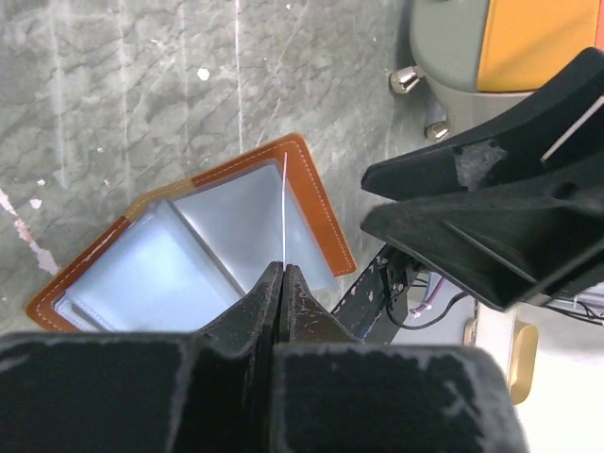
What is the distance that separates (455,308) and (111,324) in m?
0.682

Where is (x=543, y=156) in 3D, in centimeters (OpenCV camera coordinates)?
(12.1, -3.6, 18.3)

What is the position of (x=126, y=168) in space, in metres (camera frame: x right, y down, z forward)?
(-0.086, -0.030, 0.181)

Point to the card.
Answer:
[284,203]

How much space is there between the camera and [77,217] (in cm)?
16.5

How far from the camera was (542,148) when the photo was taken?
0.180m

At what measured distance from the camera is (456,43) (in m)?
0.341

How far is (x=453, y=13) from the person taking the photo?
350 mm

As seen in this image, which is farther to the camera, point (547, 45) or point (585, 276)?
point (547, 45)

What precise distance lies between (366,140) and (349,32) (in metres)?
0.098

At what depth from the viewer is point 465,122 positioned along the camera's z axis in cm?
41.7

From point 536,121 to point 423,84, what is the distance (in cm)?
33.7

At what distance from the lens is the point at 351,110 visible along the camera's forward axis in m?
0.342

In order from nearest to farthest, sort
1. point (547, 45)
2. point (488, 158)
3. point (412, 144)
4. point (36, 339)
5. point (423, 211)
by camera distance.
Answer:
point (36, 339), point (423, 211), point (488, 158), point (547, 45), point (412, 144)

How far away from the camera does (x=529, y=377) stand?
2.837 ft

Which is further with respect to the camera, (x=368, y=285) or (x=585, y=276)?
(x=368, y=285)

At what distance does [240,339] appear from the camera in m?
0.076

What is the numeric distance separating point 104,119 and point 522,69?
12.55 inches
